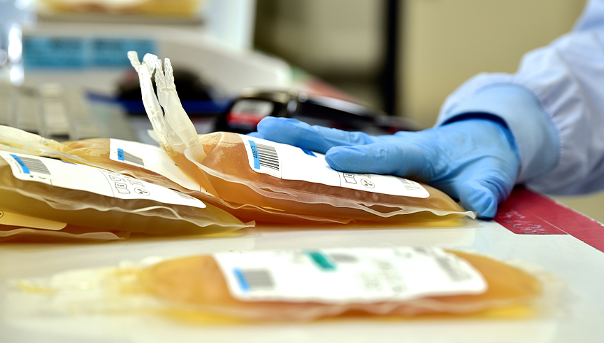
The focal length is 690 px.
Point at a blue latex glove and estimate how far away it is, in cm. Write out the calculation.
Pixel: (418, 157)
Endpoints: (254, 134), (516, 171)
Size in pixels = sqrt((516 - 254)**2 + (171 - 134)**2) = 265 px
Physical size ~ 15.4 cm
Depth = focal length * physical size / size in pixels = 690 * 15.4 / 265 = 40.1 cm
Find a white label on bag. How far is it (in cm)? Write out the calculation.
Pixel: (347, 274)
Endpoints: (223, 274), (481, 274)
Size in pixels = 481 - 223 = 258 px
Physical size ~ 9.8 cm
Depth = focal length * physical size / size in pixels = 690 * 9.8 / 258 = 26.2 cm
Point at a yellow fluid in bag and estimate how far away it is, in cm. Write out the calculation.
Pixel: (216, 293)
Endpoints: (140, 290), (537, 296)
Size in pixels = sqrt((537 - 140)**2 + (296 - 290)**2) = 397 px
Physical size ~ 15.0 cm
Depth = focal length * physical size / size in pixels = 690 * 15.0 / 397 = 26.1 cm
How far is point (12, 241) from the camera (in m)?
0.32
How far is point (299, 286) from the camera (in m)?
0.26
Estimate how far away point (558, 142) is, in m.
0.51
